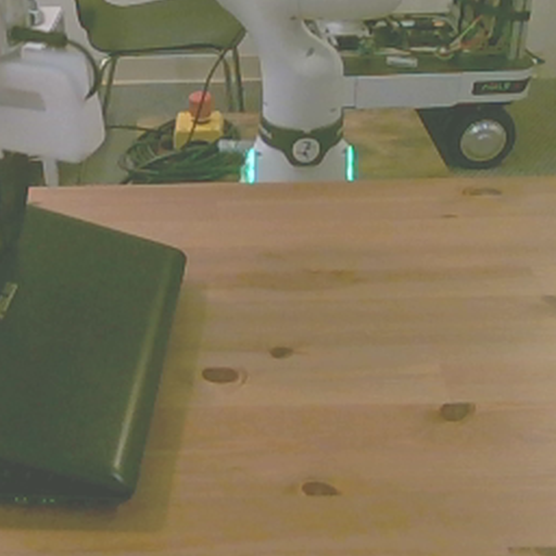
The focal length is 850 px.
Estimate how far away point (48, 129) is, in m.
0.64
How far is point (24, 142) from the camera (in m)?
0.65
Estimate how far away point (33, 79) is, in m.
0.62
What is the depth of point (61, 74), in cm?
60.7
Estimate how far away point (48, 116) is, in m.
0.63
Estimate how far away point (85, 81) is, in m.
0.62
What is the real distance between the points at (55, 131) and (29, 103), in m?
0.03
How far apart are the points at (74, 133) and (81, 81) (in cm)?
3.8
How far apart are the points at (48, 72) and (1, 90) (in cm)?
5.2
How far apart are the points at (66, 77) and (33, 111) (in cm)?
4.2
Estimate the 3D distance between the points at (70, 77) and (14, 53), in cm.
5.1
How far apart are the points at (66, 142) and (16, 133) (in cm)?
4.5
